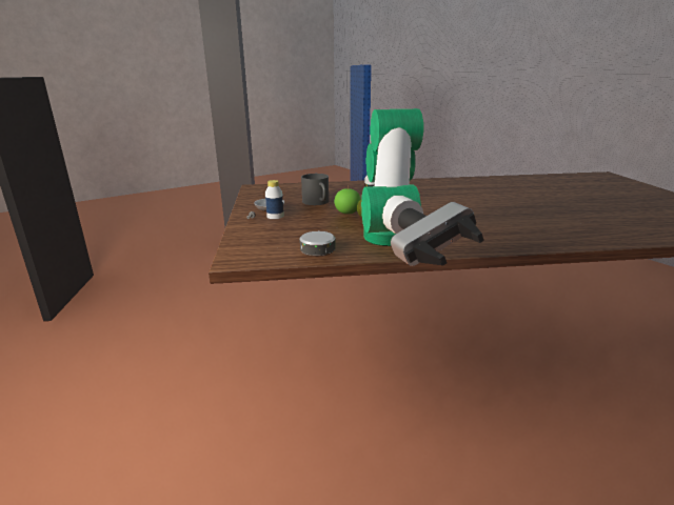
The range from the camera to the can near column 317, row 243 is 99.9 centimeters.
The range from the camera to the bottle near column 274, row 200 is 125.0 centimeters.
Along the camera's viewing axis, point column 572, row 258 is 102.9 centimeters out.
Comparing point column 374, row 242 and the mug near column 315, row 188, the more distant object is the mug near column 315, row 188.
